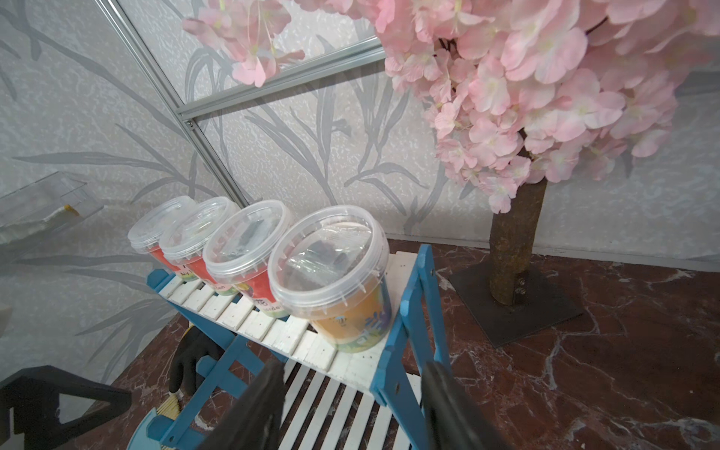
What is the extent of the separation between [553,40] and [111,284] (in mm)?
911

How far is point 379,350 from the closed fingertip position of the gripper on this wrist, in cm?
6.9

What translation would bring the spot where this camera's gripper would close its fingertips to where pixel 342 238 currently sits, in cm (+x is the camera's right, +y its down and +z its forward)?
(-0.6, -4.4, 5.3)

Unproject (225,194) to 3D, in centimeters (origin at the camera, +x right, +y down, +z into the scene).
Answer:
(-43.2, -10.4, 86.5)

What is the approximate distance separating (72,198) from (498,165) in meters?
0.735

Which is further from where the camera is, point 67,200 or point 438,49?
point 67,200

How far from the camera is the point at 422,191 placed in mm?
561

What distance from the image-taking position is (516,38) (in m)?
0.155

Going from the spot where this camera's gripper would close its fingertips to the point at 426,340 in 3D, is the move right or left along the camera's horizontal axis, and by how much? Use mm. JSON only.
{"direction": "right", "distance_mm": 55}

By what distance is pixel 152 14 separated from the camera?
571mm

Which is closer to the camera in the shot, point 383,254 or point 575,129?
point 383,254

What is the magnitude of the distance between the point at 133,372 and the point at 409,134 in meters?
0.806

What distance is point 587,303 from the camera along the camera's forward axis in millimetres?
393

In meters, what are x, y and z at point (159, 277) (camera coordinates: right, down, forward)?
(-0.225, 0.055, 0.296)

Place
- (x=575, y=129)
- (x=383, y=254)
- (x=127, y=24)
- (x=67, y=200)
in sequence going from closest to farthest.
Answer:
1. (x=383, y=254)
2. (x=575, y=129)
3. (x=67, y=200)
4. (x=127, y=24)

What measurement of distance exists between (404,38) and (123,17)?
0.749 metres

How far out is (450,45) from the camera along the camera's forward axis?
241mm

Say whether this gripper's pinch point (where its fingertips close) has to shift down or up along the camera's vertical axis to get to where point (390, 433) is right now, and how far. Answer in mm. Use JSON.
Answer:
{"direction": "down", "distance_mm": 215}

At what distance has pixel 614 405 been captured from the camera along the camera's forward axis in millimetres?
306

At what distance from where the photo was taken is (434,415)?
81 mm

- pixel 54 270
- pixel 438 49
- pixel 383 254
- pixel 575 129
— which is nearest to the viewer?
pixel 383 254

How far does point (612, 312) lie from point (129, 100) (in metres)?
1.078

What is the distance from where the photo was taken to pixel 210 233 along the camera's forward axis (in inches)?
7.95

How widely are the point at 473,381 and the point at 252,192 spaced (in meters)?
0.774

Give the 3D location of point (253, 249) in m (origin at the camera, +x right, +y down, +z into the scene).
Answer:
(-0.066, 0.014, 0.170)

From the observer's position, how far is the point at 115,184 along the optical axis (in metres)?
0.635

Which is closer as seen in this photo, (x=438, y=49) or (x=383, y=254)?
(x=383, y=254)
